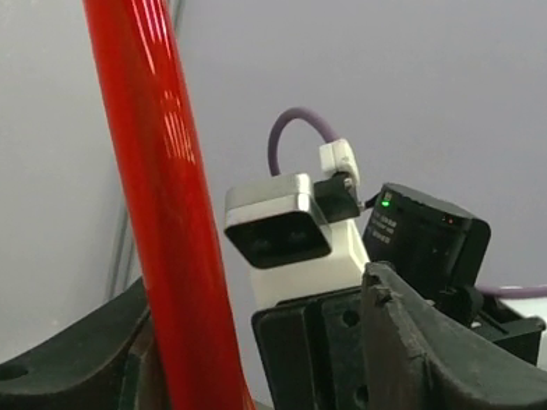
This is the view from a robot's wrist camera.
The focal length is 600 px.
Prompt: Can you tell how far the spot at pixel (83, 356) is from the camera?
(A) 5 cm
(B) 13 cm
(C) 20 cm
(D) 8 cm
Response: (D)

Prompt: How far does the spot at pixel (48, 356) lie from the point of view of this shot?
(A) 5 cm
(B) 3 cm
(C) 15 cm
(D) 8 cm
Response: (D)

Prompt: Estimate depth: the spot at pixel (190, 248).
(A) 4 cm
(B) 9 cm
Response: (B)

